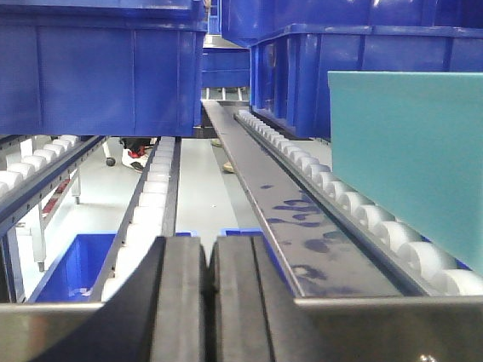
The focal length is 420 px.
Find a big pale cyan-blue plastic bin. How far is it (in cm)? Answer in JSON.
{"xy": [55, 74], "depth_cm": 61.3}
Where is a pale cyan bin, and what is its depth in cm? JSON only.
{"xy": [408, 128], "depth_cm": 30.5}
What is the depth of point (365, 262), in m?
0.25
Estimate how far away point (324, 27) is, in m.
0.60
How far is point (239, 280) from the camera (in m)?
0.09
